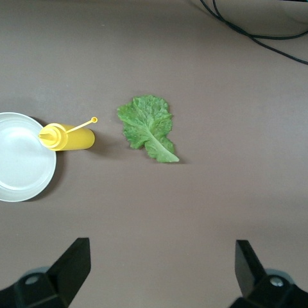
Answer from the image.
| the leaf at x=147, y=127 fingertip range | 40.1 centimetres |
